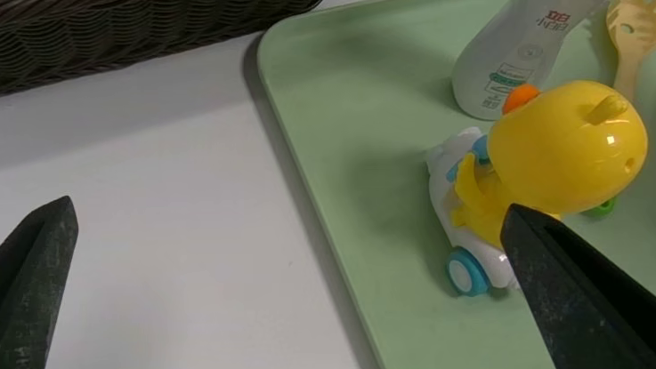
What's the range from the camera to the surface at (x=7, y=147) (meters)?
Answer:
0.31 meters.
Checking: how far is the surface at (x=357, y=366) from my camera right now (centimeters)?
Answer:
29 centimeters.
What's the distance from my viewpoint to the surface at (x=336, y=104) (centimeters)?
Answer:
36 centimeters.
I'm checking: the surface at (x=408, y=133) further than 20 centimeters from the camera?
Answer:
Yes.
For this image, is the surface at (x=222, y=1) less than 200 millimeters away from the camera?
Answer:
No.
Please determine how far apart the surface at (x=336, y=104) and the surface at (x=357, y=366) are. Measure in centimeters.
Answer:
16 centimeters.
